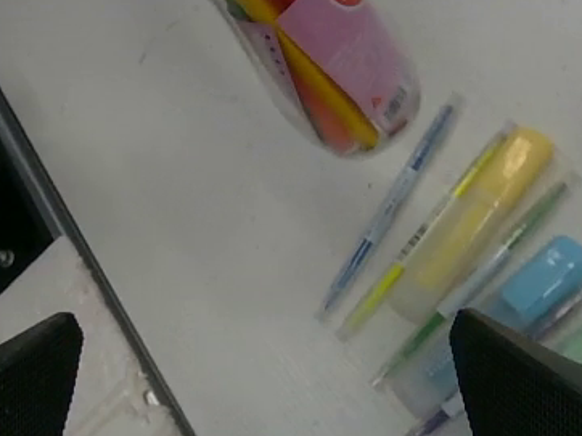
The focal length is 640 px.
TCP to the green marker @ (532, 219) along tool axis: 13.4cm
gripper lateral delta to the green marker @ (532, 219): right: 13.7cm
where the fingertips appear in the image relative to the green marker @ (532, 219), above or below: below
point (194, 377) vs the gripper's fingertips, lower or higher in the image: lower
